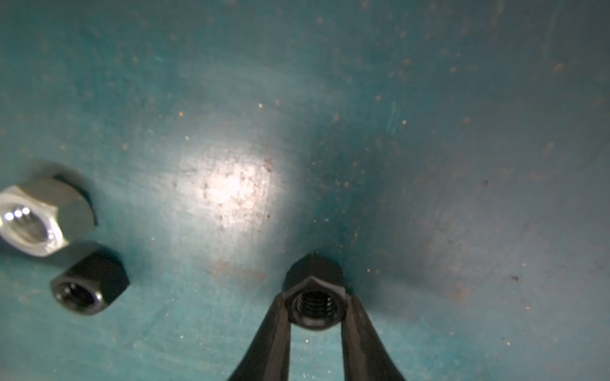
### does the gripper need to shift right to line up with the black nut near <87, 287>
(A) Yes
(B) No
B

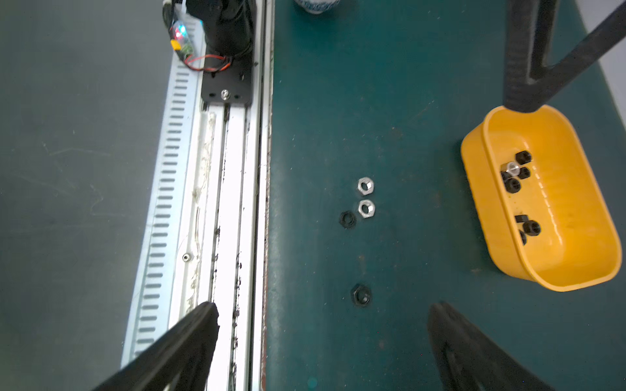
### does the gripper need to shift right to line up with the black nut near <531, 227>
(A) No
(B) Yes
B

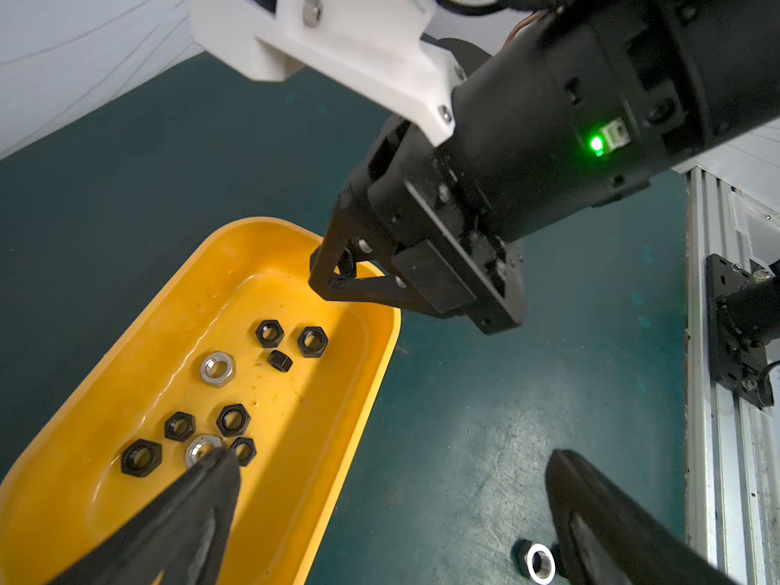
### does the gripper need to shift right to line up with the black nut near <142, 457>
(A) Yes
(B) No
B

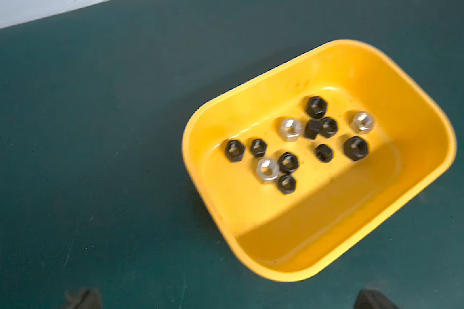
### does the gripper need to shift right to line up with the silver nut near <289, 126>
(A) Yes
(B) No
A

